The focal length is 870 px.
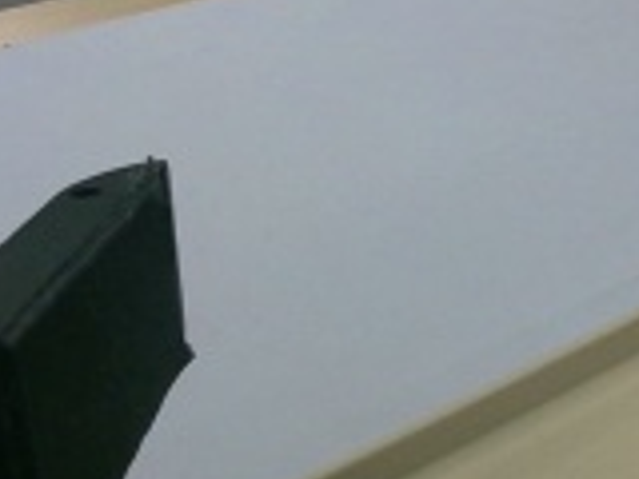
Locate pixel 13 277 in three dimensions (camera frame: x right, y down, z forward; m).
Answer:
(-0.025, 0.003, 0.077)

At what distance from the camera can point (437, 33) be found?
1.330ft

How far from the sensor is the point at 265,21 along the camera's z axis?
1.401 feet

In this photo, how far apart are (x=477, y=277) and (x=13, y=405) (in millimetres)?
214

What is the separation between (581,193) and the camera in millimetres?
301

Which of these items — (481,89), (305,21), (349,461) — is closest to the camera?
(349,461)

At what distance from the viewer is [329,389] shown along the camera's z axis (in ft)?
0.798

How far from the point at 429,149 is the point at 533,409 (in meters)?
0.131

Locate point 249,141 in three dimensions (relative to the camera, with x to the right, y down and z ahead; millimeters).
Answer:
(-26, -39, 346)

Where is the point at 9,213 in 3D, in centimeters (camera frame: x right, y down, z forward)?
(-10.8, -1.0, 32.2)

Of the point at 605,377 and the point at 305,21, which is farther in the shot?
the point at 305,21

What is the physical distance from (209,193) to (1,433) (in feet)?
0.827

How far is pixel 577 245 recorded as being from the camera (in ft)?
0.917

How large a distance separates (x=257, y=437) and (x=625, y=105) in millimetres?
208

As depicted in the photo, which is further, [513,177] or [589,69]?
[589,69]

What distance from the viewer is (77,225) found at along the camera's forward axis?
0.276 feet

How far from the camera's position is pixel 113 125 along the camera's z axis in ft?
1.190

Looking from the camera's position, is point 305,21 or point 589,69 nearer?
point 589,69

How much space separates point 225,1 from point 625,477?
12.76 inches

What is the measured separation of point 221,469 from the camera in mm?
228

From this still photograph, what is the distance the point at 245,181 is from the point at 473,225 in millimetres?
87

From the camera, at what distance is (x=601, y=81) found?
0.359m

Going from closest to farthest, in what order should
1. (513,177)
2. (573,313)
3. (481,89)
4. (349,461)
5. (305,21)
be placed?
1. (349,461)
2. (573,313)
3. (513,177)
4. (481,89)
5. (305,21)
